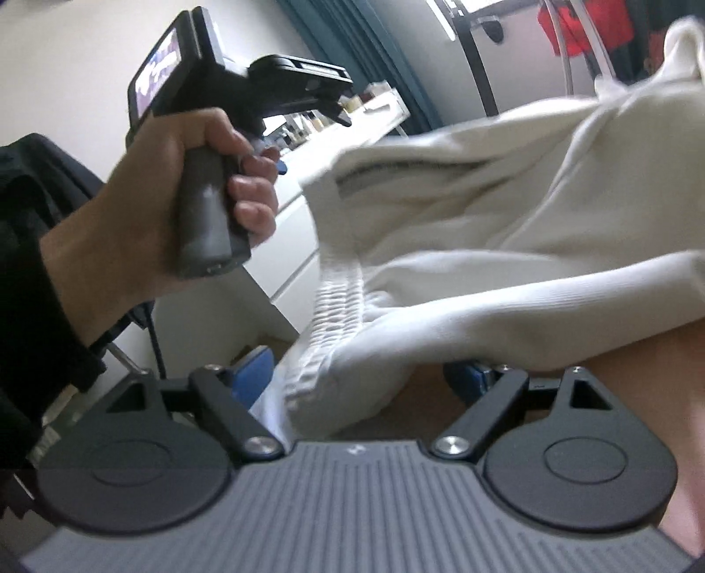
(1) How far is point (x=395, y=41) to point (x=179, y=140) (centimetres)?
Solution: 172.6cm
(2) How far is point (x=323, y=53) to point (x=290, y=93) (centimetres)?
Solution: 175.8cm
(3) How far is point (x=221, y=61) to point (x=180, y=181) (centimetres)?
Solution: 7.9cm
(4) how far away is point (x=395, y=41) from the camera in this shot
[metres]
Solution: 1.398m
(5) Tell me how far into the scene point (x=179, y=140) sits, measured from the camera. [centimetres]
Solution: 15.5cm
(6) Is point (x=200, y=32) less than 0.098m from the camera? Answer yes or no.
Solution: no
